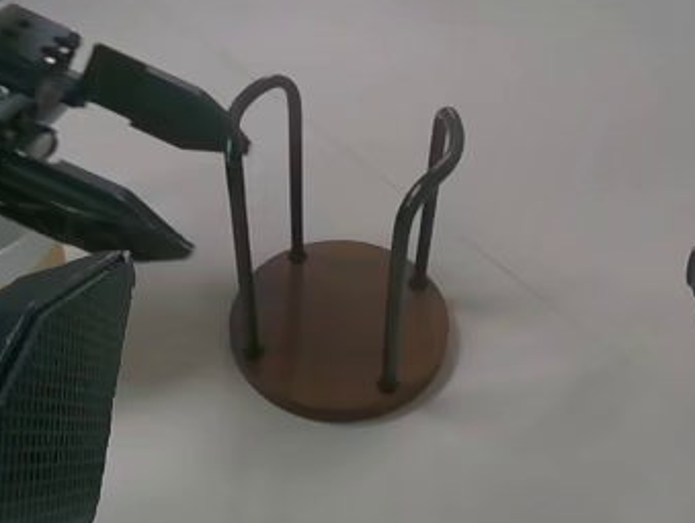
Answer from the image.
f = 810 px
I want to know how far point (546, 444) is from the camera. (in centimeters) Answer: Approximately 34.9 centimeters.
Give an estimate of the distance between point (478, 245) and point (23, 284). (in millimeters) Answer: Approximately 358 millimeters.
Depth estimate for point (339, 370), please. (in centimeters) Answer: Approximately 36.6 centimeters.
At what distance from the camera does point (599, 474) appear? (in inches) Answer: Approximately 13.4 inches.
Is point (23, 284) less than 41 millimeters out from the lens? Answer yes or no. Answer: No.
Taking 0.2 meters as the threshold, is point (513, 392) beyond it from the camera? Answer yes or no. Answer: Yes.
